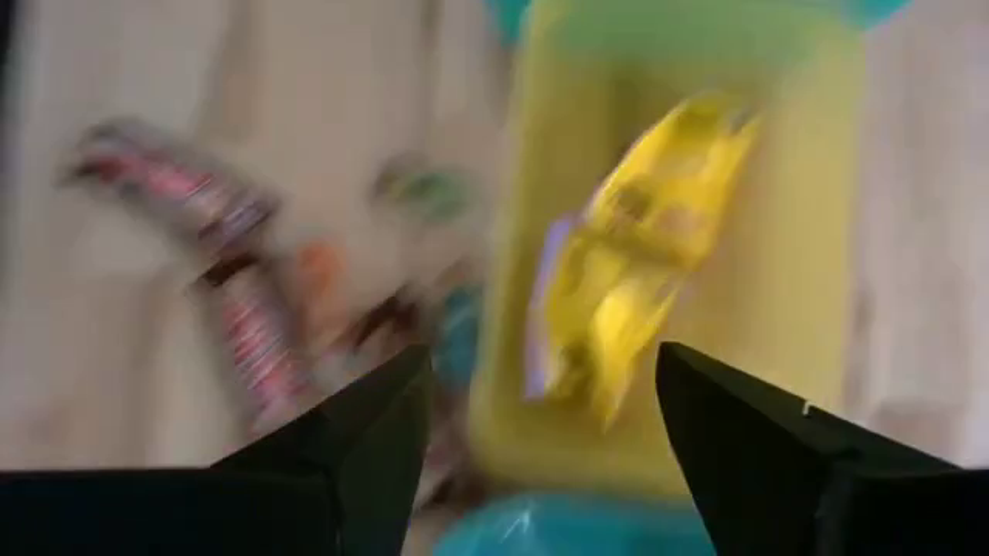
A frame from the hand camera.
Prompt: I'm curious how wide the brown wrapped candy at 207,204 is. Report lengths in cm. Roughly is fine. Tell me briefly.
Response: Best guess: 4 cm.

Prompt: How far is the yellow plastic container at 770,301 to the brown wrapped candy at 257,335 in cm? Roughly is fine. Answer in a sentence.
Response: My estimate is 26 cm.

